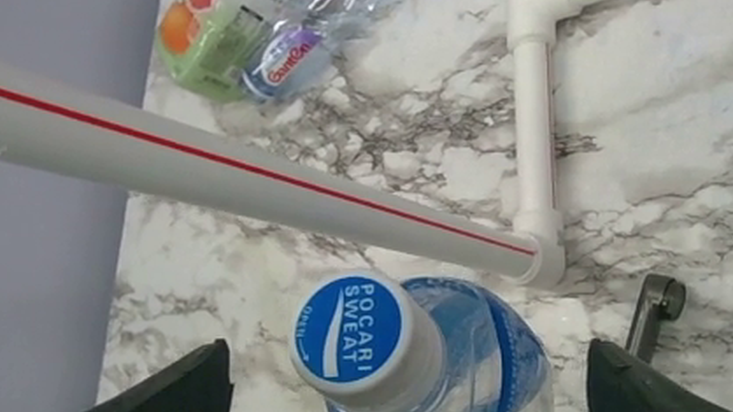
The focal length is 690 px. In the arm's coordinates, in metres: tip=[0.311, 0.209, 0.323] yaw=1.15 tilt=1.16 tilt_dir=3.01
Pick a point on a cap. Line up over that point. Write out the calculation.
Cap: pixel (367, 348)
Spot straight below the gripper: (406, 359)
Error right in the picture ≈ -0.004 m
Error up in the picture ≈ 0.002 m
Picture right, in the arm's axes = (cos(yaw), sin(yaw)) = (cos(1.15), sin(1.15)) = (0.408, 0.913)
Picture up, in the arm's axes = (-sin(yaw), cos(yaw)) = (-0.913, 0.408)
Move = error right · picture right + error up · picture up = -0.004 · (0.408, 0.913) + 0.002 · (-0.913, 0.408) = (-0.003, -0.003) m
Goal = tip + move = (0.311, 0.209) + (-0.003, -0.003) = (0.308, 0.206) m
Distance to move = √((-0.003)² + (-0.003)²) = 0.004 m
Already lined up (within 0.02 m)? 0.004 < 0.02, so yes
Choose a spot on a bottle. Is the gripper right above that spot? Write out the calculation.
Bottle: pixel (430, 370)
Spot straight below the gripper: (406, 359)
Error right in the picture ≈ -0.002 m
Error up in the picture ≈ -0.002 m
Picture right, in the arm's axes = (cos(yaw), sin(yaw)) = (cos(1.15), sin(1.15)) = (0.408, 0.913)
Picture up, in the arm's axes = (-sin(yaw), cos(yaw)) = (-0.913, 0.408)
Move = error right · picture right + error up · picture up = -0.002 · (0.408, 0.913) + (-0.002) · (-0.913, 0.408) = (0.001, -0.003) m
Goal = tip + move = (0.311, 0.209) + (0.001, -0.003) = (0.312, 0.206) m
Distance to move = √(0.001² + (-0.003)²) = 0.003 m
Lined up (within 0.02 m)? 0.003 < 0.02, so yes
